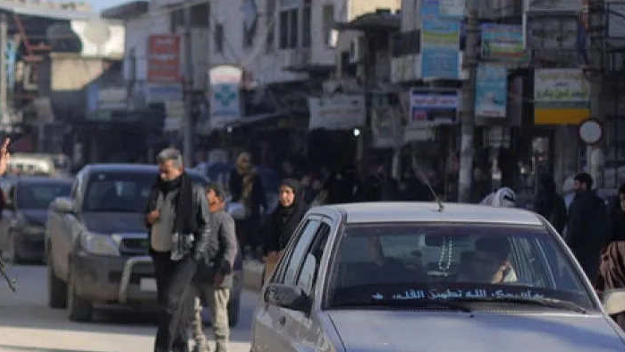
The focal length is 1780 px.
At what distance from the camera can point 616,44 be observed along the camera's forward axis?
1357 inches

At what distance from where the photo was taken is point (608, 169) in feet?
111

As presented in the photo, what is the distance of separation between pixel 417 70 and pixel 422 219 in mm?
29054

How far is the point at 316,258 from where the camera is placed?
945 centimetres

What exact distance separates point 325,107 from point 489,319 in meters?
32.3

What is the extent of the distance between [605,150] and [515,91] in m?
2.09

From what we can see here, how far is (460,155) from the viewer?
34747mm

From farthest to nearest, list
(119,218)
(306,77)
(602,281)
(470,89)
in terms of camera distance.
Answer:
1. (306,77)
2. (470,89)
3. (119,218)
4. (602,281)

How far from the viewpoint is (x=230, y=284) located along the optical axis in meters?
16.1

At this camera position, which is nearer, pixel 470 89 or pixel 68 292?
pixel 68 292

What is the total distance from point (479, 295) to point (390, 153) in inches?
1360

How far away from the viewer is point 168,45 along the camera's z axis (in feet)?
183

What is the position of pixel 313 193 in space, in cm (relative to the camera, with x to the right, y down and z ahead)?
(2, 35, 3477)

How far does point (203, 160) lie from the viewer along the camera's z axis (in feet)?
192

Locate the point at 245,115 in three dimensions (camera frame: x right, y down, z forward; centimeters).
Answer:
(-193, -172, 5113)

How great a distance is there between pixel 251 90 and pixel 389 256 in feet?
139

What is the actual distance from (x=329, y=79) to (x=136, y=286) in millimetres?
28838

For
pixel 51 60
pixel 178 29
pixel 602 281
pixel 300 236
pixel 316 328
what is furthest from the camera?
pixel 51 60

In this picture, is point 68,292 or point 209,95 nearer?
point 68,292

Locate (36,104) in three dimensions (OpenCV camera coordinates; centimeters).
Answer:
(-1201, -311, 7704)

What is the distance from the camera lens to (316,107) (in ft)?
135

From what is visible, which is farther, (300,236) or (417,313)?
(300,236)

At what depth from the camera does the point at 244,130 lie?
50777 millimetres
